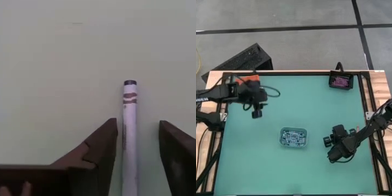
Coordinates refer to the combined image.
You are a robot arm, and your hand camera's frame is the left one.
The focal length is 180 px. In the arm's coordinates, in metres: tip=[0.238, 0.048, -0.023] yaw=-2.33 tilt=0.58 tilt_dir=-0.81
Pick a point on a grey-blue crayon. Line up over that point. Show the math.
Grey-blue crayon: at (129, 130)
Spot straight below the gripper: (136, 129)
Error right in the picture ≈ -0.004 m
Error up in the picture ≈ -0.001 m
Picture right, in the arm's axes = (cos(yaw), sin(yaw)) = (cos(-2.33), sin(-2.33)) = (-0.688, -0.725)
Picture up, in the arm's axes = (-sin(yaw), cos(yaw)) = (0.725, -0.688)
Move = error right · picture right + error up · picture up = -0.004 · (-0.688, -0.725) + (-0.001) · (0.725, -0.688) = (0.002, 0.004) m
Target = tip + move = (0.238, 0.048) + (0.002, 0.004) = (0.240, 0.052) m
Length of the move = √(0.002² + 0.004²) = 0.004 m
Already lined up (within 0.02 m)? 0.004 < 0.02, so yes
